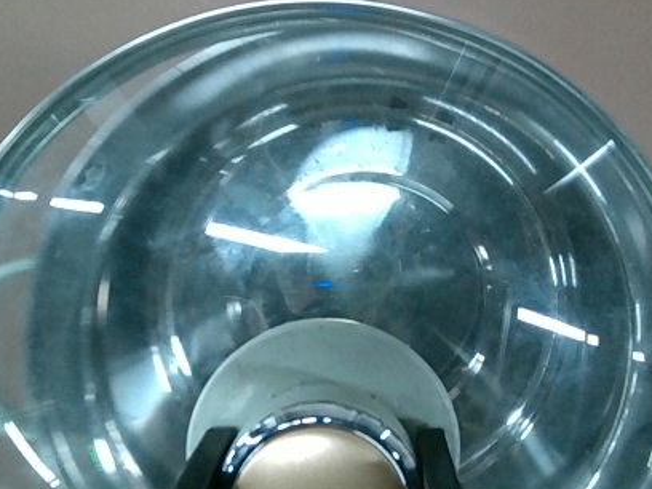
> Tell me how far into the scene point <232, 109> sits, measured from the camera.
a: 331 millimeters
b: 205 millimeters
b
> Let me know the depth of point <446, 184>.
a: 247 millimeters
b: 61 millimeters
c: 30 millimeters
d: 122 millimeters
a
> Point <325, 258> farther than point <612, 430> by?
a: 34 millimeters
b: 68 millimeters
c: 17 millimeters
b
